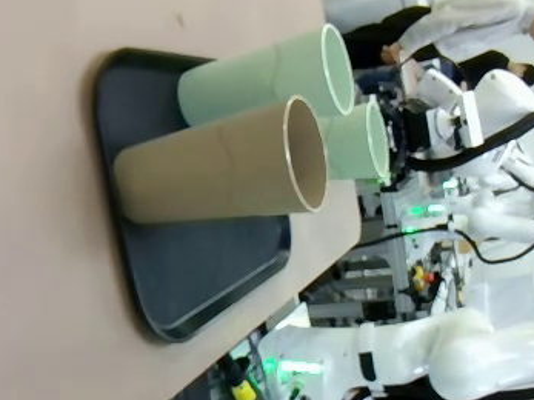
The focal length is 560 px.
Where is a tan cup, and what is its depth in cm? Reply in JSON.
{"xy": [256, 162], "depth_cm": 37.4}
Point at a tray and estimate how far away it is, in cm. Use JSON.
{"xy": [186, 270], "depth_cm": 52.8}
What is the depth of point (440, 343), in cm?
88.8
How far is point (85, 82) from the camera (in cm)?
41.3
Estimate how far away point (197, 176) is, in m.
0.396
